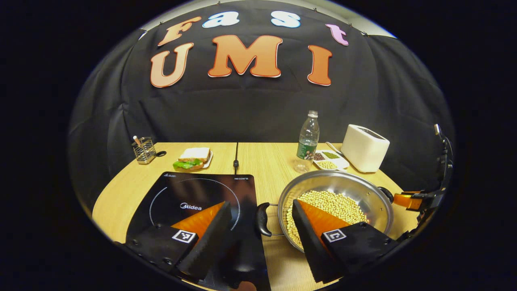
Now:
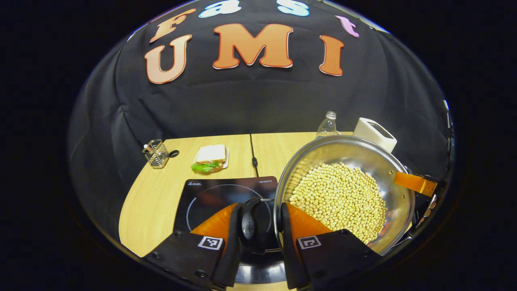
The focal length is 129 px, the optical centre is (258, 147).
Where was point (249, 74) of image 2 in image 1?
[240, 83]
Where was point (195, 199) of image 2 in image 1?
[166, 188]
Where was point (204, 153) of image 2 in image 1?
[188, 153]
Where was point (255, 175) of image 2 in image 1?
[233, 174]
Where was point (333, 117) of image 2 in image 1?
[314, 115]
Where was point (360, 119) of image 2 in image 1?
[350, 126]
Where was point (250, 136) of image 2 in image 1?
[237, 143]
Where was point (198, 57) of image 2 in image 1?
[197, 65]
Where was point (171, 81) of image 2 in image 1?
[169, 86]
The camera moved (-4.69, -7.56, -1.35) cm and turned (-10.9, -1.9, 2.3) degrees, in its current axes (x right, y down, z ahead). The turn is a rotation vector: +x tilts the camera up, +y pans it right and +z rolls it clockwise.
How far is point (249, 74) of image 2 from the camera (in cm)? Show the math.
Match in image 1: (240, 83)
Lens distortion: too large to triangulate
Estimated depth ≈ 48.5 cm
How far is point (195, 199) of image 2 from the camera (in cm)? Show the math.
Match in image 1: (166, 188)
Lens distortion: too large to triangulate
Estimated depth ≈ 27.3 cm
